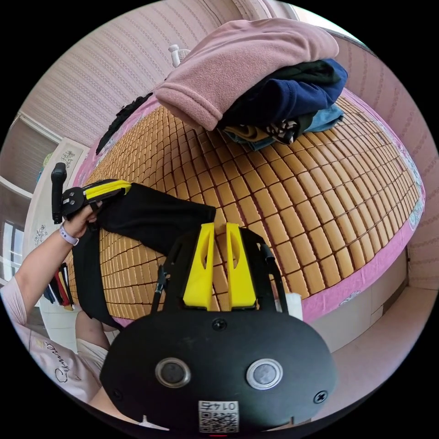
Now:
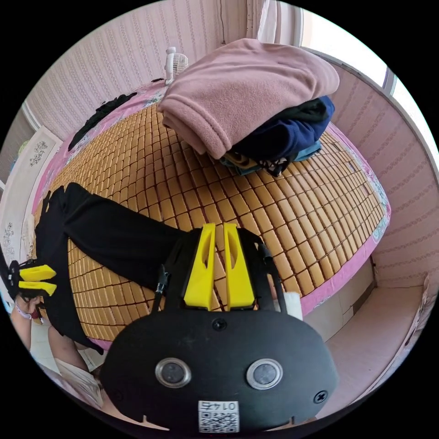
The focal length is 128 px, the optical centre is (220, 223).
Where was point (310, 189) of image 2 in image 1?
[336, 160]
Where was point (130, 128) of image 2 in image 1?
[149, 125]
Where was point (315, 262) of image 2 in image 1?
[344, 246]
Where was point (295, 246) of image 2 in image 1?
[318, 226]
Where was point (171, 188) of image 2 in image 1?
[186, 172]
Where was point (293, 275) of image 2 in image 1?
[316, 261]
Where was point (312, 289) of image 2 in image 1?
[338, 280]
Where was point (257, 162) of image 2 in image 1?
[265, 131]
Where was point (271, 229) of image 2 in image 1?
[290, 206]
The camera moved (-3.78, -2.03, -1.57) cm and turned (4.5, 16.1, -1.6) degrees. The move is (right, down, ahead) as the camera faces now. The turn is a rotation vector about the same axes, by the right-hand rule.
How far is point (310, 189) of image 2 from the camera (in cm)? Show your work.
Same point in image 1: (336, 160)
Lens distortion: too large to triangulate
Depth ≈ 24.5 cm
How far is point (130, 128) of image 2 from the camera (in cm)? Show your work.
Same point in image 1: (149, 125)
Lens distortion: too large to triangulate
Depth ≈ 38.3 cm
